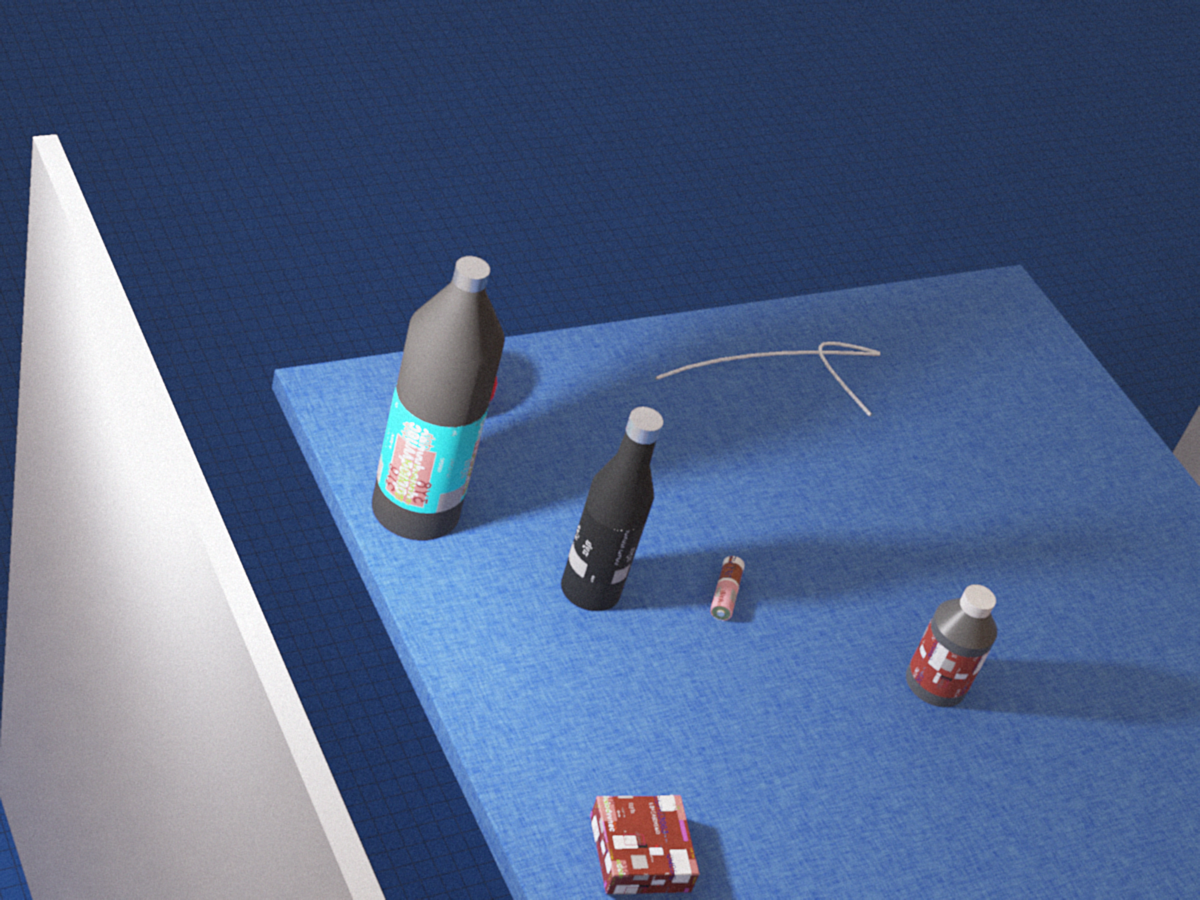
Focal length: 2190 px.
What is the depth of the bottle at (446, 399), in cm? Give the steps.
Actual size ≈ 8.5 cm
Endpoints: (396, 388), (487, 408)
Size in pixels = √((487 - 396)² + (408 - 388)²) = 93 px
Distance = focal length × actual size / size in pixels = 2190 × 8.5 / 93 = 200.2 cm
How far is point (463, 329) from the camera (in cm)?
194.2
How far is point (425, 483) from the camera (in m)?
2.055
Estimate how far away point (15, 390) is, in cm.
302.6
